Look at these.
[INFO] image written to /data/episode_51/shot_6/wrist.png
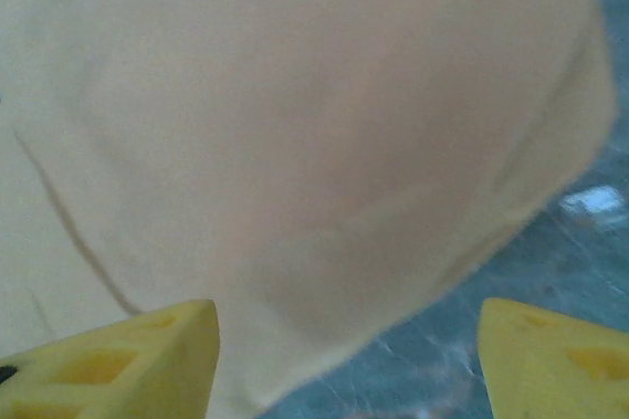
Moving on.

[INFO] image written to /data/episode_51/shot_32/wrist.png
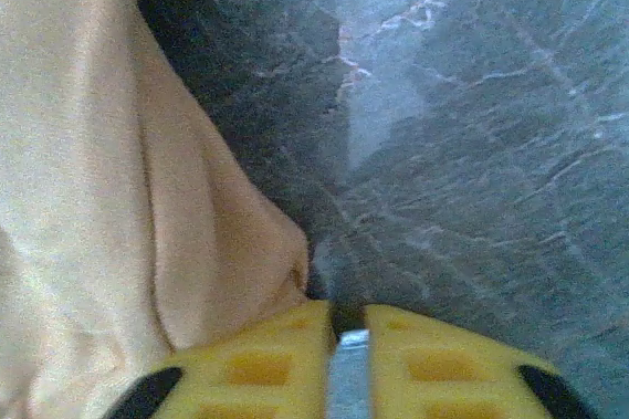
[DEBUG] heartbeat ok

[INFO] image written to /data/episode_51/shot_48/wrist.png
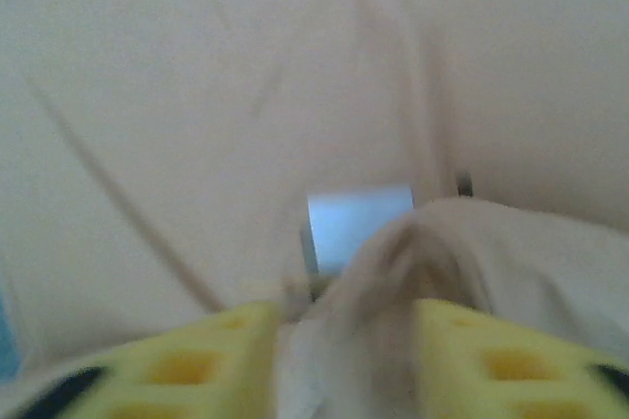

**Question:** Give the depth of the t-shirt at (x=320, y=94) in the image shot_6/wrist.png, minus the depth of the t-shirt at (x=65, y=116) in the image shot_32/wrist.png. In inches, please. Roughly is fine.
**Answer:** 2

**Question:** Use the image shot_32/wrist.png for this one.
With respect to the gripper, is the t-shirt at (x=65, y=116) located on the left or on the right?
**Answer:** left

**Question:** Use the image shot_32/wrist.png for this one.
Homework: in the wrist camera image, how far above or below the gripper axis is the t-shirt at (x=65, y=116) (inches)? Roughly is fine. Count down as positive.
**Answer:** -2

